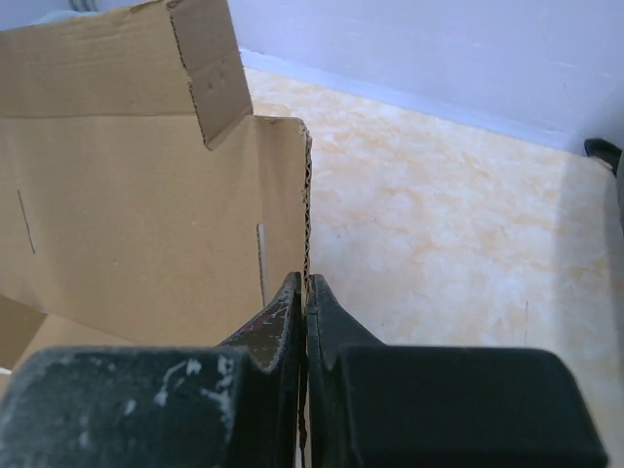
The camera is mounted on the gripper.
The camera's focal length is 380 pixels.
Calculate the distance from the spot at pixel [527, 136] to the spot at pixel [242, 43]. Report lengths in cm. Just the number.

47.2

In this picture, how far from the camera is the spot at pixel [527, 136] (cm)? Just the number.

49.2

Camera-to-spot at pixel [400, 434] range (cm)? Just the number.

3.0

Say the depth of the spot at pixel [172, 192]. Report lengths in cm. Just the number.

24.5

